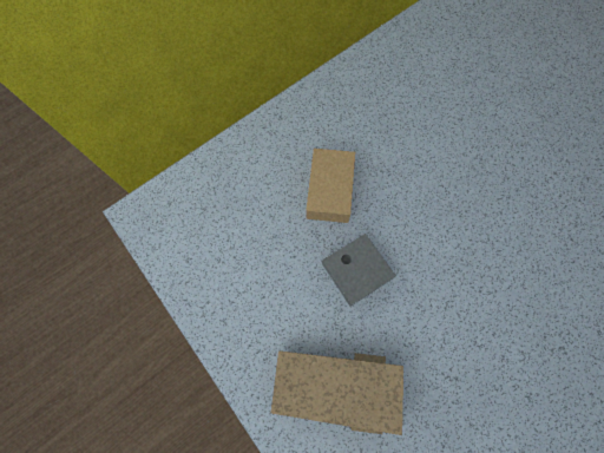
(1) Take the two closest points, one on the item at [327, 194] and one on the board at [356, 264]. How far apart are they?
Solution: ~2.6 centimeters.
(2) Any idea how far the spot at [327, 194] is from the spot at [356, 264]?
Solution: ~9.2 centimeters.
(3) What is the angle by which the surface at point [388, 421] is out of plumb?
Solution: ~78 degrees.
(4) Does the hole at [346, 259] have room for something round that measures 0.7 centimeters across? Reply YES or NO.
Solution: YES.
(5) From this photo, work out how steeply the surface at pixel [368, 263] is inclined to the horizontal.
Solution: ~0 degrees.
